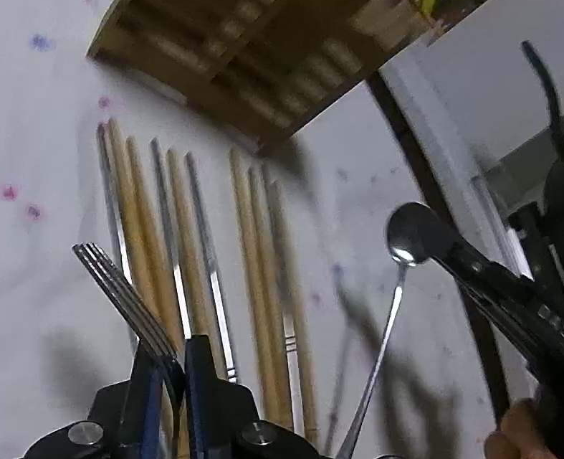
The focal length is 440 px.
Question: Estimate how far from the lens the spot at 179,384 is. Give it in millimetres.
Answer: 105mm

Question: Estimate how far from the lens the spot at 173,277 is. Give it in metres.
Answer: 0.195m

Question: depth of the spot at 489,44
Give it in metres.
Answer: 0.878m

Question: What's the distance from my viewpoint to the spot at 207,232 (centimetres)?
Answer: 22.8cm

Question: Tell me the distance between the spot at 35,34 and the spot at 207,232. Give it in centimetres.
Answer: 14.8cm

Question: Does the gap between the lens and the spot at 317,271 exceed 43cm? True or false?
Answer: false

